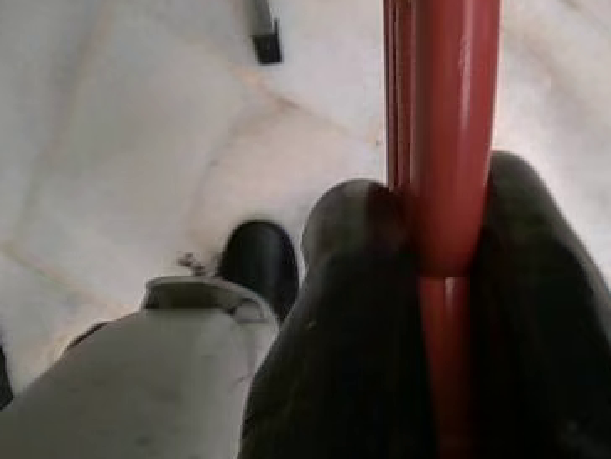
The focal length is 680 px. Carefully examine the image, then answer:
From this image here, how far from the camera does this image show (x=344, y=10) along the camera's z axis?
2.007 ft

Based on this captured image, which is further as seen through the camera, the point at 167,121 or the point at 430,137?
the point at 167,121

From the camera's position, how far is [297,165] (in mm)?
629

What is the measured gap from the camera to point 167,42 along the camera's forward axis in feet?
2.046

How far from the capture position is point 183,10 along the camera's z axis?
2.032 ft

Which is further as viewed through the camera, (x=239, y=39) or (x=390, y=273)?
(x=239, y=39)

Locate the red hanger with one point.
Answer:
(443, 22)

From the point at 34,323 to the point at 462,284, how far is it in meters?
0.650

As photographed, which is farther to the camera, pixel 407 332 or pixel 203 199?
pixel 203 199

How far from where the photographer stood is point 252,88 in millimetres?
623

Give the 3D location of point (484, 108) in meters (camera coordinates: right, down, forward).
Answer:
(0.019, -0.013, 0.070)

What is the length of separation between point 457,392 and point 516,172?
0.029m

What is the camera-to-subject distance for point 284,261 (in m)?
0.625

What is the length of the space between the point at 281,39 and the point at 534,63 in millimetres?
234

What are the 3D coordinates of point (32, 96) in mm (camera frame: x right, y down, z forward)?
(-252, -123, 636)

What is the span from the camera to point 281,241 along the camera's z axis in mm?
627

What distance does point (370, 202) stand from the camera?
81mm

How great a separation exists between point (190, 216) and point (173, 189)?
29 millimetres
